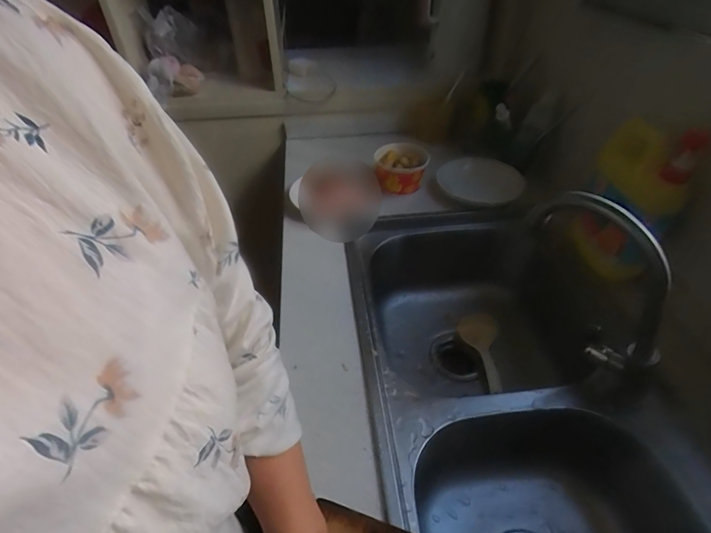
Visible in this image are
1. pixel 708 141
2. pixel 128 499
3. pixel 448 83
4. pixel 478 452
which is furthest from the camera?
pixel 448 83

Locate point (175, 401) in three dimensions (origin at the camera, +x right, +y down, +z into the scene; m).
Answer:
(-0.091, 0.068, 0.204)

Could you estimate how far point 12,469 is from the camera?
141 millimetres

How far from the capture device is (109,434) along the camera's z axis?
0.172 metres

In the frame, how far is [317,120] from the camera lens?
1.017 metres

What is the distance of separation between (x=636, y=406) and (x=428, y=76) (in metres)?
0.868

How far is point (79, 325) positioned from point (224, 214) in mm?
131

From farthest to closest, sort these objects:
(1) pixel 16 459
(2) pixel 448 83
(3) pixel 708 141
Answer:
(2) pixel 448 83, (3) pixel 708 141, (1) pixel 16 459

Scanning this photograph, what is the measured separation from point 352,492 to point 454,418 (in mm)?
160

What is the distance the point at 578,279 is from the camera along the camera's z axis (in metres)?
0.698

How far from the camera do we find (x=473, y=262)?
82.2cm

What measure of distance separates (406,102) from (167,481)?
1.192 m

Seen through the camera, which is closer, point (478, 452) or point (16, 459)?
point (16, 459)

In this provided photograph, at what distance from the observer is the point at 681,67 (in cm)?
67.6

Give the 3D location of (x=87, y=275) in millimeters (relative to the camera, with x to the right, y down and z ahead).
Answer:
(-117, 4, 178)

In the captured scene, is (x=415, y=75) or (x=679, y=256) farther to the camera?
(x=415, y=75)

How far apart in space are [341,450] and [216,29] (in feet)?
3.187

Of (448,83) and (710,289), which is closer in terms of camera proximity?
(710,289)

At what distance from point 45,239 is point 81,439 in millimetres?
83

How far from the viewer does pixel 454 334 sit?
0.799 metres

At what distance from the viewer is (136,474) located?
184mm

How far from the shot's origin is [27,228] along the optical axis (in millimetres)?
164

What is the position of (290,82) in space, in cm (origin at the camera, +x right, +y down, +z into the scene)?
(-16.5, -46.7, 102.9)
